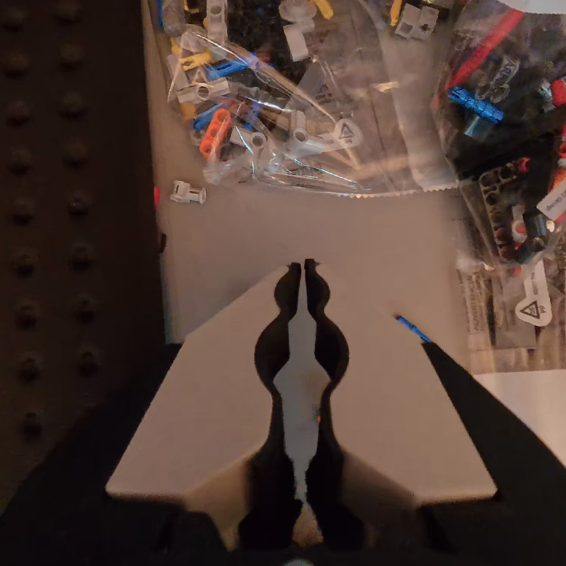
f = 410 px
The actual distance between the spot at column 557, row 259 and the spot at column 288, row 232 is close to 5 in.
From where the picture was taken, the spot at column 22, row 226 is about 7 in away.
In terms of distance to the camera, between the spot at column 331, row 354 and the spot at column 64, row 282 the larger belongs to the spot at column 64, row 282.
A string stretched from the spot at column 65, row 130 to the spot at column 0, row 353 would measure 4 in.
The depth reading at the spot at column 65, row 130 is 7 in.
